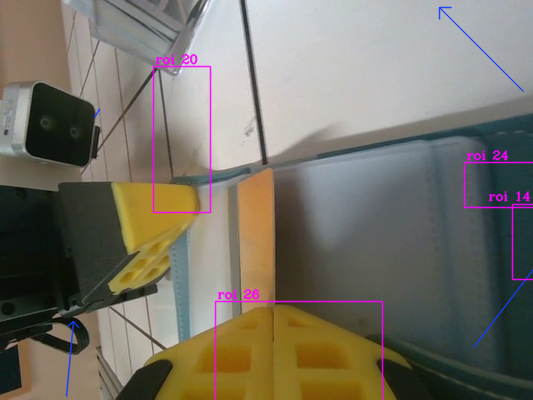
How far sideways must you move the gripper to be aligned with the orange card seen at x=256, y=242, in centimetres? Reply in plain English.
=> The left-right offset of the orange card seen at x=256, y=242 with respect to the end effector is 0.5cm left.
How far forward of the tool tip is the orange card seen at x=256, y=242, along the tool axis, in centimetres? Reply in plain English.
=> The axial distance from the jaws to the orange card seen at x=256, y=242 is 2.5cm.
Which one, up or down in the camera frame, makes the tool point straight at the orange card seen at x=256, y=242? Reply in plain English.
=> Judging by the wrist camera, the tool tip reaches alignment with the orange card seen at x=256, y=242 by moving up.
